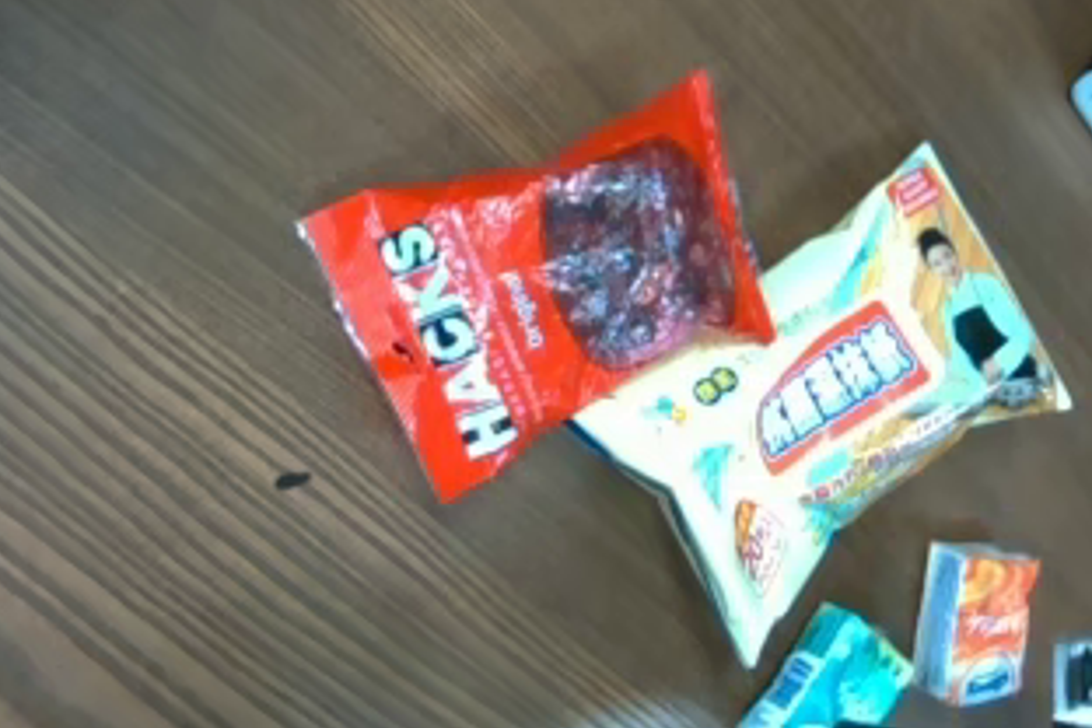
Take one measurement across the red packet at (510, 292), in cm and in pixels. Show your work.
Actual size ≈ 15.5 cm
Opposite edges: (372, 362), (732, 182)
Apparent size = √((732 − 372)² + (362 − 182)²) = 402 px
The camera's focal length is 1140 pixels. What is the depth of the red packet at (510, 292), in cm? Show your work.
Distance = focal length × actual size ÷ apparent size = 1140 × 15.5 ÷ 402 = 44.0 cm
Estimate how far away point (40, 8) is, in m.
0.362
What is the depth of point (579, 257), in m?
0.414
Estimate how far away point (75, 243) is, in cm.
37.3
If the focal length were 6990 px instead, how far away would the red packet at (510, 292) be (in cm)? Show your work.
Distance = focal length × actual size ÷ apparent size = 6990 × 15.5 ÷ 402 = 269.5 cm
